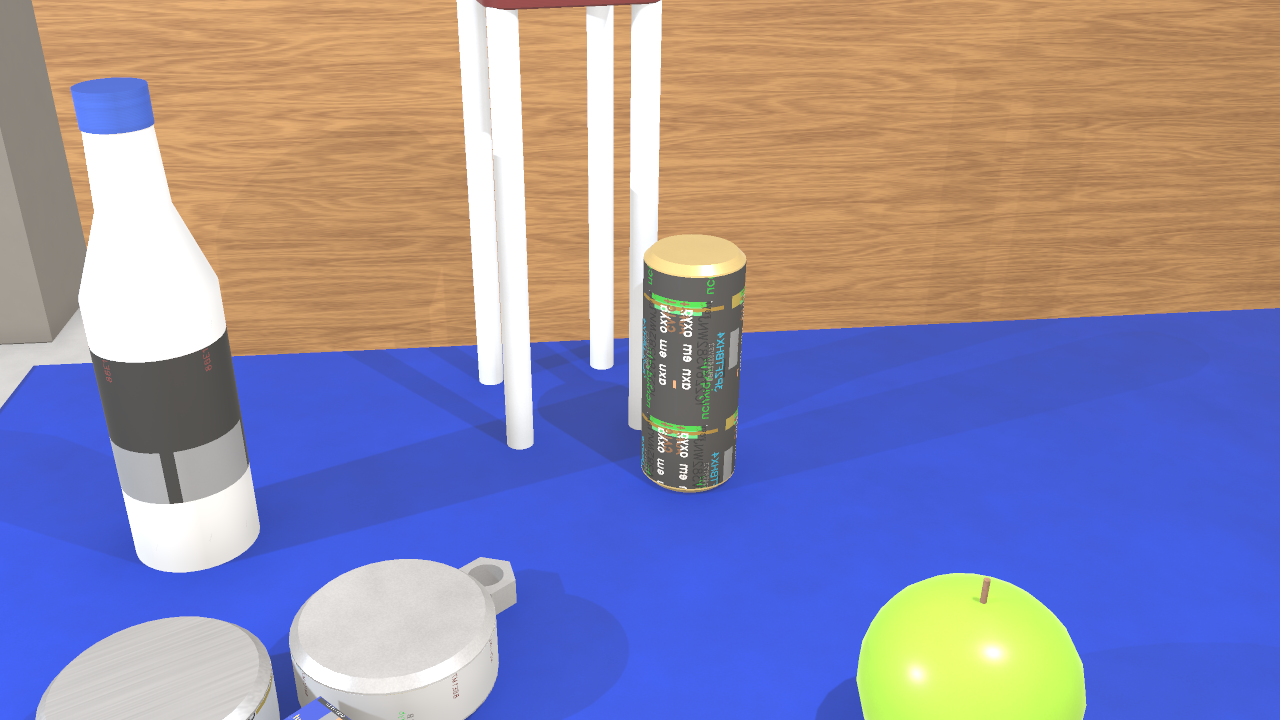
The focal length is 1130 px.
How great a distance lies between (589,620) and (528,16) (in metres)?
0.51

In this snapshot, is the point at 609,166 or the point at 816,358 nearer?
the point at 609,166

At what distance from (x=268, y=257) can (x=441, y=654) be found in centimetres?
55.0

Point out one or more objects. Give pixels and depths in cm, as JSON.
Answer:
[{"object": "bottle", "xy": [159, 346], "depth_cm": 50.1}]

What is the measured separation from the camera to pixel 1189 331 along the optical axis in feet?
2.68

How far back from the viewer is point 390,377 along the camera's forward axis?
740mm

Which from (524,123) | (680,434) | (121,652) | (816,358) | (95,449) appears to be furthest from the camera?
(524,123)

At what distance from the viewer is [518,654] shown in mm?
503

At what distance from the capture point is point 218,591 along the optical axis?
21.27 inches

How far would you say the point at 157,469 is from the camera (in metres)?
0.53

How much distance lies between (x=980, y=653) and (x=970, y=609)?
1.9 centimetres

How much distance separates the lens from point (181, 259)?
1.645ft

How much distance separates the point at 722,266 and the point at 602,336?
0.633 ft

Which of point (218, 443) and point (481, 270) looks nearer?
point (218, 443)

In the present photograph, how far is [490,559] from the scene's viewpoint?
1.780ft

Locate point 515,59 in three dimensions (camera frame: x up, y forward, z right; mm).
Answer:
(150, 563, -62)

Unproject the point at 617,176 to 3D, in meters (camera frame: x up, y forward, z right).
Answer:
(0.150, 0.920, -0.018)

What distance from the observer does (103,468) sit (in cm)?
63.7
